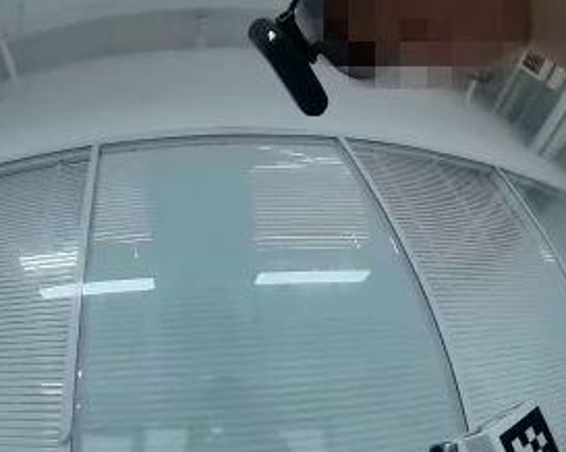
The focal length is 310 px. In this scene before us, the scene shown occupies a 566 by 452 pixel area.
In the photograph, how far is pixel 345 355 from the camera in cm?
81.8

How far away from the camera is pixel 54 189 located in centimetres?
97.2

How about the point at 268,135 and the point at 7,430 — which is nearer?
the point at 7,430

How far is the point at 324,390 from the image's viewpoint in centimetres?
73.7

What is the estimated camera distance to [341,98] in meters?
1.746

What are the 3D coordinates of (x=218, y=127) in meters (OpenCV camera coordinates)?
(-0.231, -0.397, 1.315)

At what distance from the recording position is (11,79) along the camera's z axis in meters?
1.479

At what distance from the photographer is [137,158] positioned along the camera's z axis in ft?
3.762

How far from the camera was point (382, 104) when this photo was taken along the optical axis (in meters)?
1.834

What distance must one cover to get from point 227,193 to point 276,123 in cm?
47.8

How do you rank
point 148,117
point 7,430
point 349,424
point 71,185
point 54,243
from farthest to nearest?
point 148,117 → point 71,185 → point 54,243 → point 349,424 → point 7,430

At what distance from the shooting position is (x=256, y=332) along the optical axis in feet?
2.578

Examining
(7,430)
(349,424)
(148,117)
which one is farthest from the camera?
(148,117)

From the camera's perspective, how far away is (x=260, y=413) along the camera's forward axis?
2.134 ft

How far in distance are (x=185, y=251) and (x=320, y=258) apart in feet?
1.314

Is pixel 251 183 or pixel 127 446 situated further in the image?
pixel 251 183

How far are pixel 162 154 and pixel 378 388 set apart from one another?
3.442 ft

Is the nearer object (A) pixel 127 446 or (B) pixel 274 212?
(A) pixel 127 446

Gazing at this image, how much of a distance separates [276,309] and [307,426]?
310 millimetres

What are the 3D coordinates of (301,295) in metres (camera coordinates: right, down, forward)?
(0.056, 0.186, 0.901)

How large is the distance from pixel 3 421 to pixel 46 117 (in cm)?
135.2

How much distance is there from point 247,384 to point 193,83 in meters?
1.419

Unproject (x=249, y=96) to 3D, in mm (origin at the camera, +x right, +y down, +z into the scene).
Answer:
(-121, -600, 1556)
